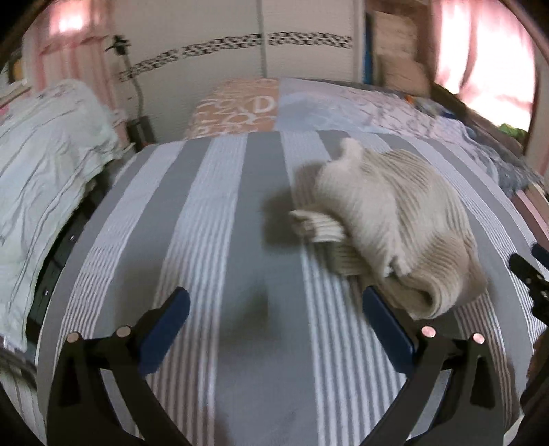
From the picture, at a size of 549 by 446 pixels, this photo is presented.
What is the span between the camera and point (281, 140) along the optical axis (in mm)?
473

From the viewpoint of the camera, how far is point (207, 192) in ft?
1.132

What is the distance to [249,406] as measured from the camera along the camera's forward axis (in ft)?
0.436

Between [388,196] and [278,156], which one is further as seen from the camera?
[278,156]

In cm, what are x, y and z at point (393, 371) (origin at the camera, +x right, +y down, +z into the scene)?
(11.2, 13.7, 14.1)

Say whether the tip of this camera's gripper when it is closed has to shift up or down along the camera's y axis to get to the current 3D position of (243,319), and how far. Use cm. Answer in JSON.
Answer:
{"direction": "down", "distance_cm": 5.9}

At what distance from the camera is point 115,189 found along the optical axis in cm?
38.1

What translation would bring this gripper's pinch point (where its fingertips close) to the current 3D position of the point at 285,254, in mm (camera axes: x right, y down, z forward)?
(13, -1, 122)

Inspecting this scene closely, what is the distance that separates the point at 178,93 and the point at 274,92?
1.480 meters

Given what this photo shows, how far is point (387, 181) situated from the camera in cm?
21.7

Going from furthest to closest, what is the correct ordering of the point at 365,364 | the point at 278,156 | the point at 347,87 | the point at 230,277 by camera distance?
the point at 347,87, the point at 278,156, the point at 230,277, the point at 365,364

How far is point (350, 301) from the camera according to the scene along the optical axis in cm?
20.4

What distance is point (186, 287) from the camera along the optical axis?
0.221m

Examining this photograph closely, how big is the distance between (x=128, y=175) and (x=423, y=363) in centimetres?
57.5

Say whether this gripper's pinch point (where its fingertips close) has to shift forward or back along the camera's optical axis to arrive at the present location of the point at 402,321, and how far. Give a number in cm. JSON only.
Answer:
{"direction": "back", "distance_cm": 6.0}

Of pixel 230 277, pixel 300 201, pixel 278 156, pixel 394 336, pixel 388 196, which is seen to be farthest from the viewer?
pixel 278 156

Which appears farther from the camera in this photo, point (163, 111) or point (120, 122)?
point (163, 111)

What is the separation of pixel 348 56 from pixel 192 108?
191.5 centimetres

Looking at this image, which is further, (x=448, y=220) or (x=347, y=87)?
(x=347, y=87)

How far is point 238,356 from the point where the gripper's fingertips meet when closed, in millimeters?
101

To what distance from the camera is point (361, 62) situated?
168.6 centimetres

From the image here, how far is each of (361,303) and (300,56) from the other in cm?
242.6

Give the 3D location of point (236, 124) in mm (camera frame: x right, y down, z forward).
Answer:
(-218, -573, 1085)

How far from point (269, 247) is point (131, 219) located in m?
0.248

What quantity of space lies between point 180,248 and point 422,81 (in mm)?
2750

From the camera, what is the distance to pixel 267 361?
0.540 feet

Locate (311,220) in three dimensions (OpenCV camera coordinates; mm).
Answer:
(34, -6, 194)
